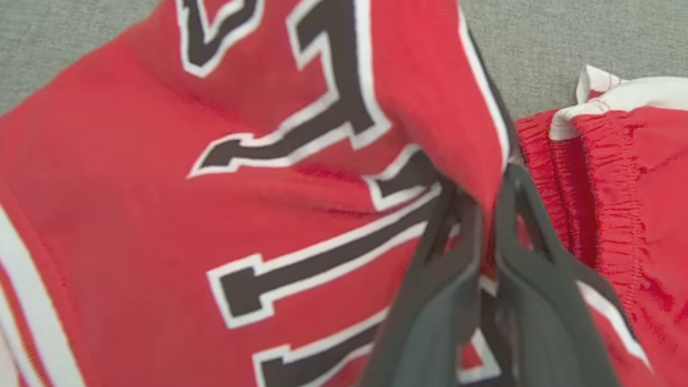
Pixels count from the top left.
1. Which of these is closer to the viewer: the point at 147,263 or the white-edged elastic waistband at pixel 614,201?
point at 147,263
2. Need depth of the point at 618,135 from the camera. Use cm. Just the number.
19.2
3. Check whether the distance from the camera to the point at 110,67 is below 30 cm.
yes
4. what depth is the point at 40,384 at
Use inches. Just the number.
6.5
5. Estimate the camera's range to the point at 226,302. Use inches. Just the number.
5.0
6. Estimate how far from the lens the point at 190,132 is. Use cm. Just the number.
13.8
